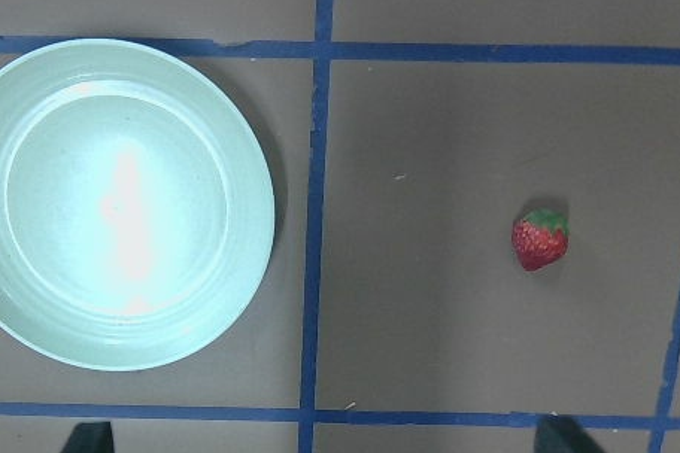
Operator: Is the Euclidean distance from the gripper fingertips to the plate seen at (x=106, y=198) greater than 20 in? Format: JSON
Robot: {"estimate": false}
Operator: in this photo, which way does the small red strawberry seen at (x=540, y=233) have to slide to end up at the plate seen at (x=106, y=198): right or left? Format: JSON
Robot: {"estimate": "left"}
Operator: Would the fingertips move past the small red strawberry seen at (x=540, y=233) with the gripper advancing 20 in? Format: JSON
Robot: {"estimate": true}
